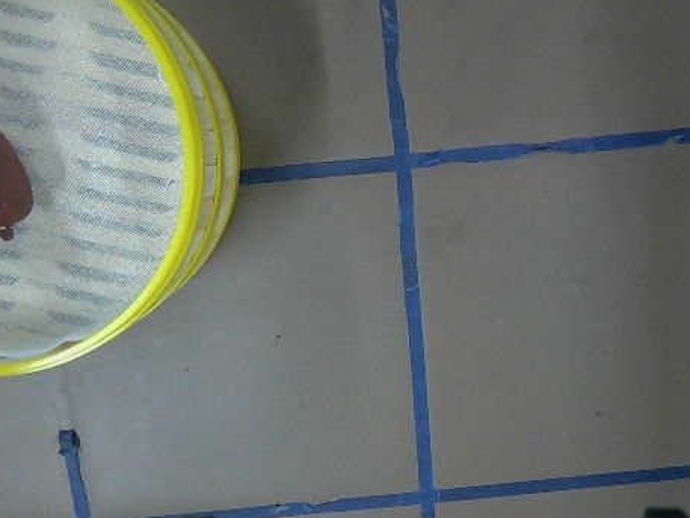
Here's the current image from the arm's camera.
[request] What's the camera depth reading for pixel (354, 70)? Tell me briefly.
[reply] 44.8 centimeters, roughly.
[request] Pixel (138, 379) — depth? Tell me briefly.
[reply] Approximately 48.5 centimeters.
[request] Has pixel (420, 245) got more than 20 centimeters of space between it and the camera?
[reply] yep
